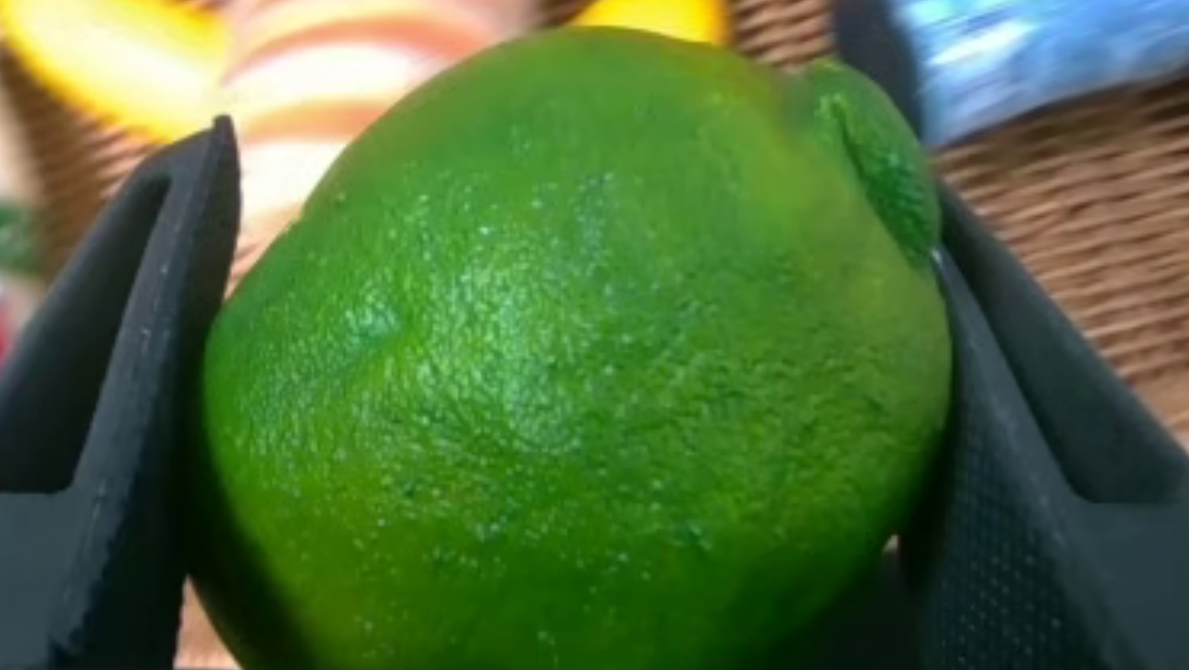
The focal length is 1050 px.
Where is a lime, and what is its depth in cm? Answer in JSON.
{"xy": [565, 402], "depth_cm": 8.1}
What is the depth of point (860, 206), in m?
0.091
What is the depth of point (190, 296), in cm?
10.5
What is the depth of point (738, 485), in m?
0.082
